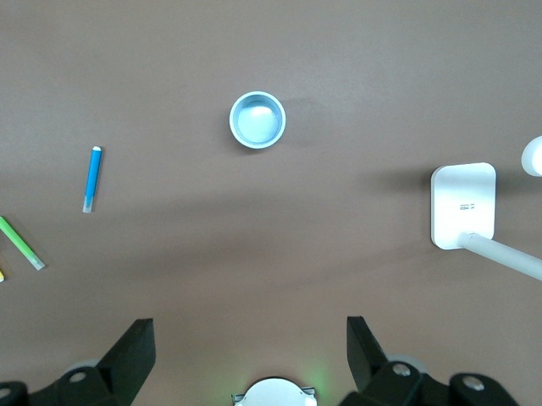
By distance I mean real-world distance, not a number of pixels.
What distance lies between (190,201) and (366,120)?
37.5cm

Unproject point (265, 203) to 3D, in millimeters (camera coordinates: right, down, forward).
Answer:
(-15, -2, 651)

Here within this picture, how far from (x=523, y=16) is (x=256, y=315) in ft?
2.490

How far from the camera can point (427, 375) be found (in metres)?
0.105

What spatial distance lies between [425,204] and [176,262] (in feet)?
1.697

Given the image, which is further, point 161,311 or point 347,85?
point 161,311

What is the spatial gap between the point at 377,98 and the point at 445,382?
619 mm

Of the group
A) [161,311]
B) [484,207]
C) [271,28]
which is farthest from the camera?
[161,311]

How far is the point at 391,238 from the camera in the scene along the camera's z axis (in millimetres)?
663

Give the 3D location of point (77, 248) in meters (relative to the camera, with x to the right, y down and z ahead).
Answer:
(-0.404, 0.091, 0.672)

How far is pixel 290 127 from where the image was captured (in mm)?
622

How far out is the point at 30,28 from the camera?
1.940ft

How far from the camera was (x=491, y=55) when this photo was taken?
594mm

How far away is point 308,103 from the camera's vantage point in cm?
61.3

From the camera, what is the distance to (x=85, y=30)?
0.591 m

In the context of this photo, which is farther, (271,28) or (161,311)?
(161,311)

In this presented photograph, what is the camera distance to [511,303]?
2.260 ft

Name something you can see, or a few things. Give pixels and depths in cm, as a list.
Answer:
- blue marker (91, 178): 62.9 cm
- blue cup (257, 119): 60.7 cm
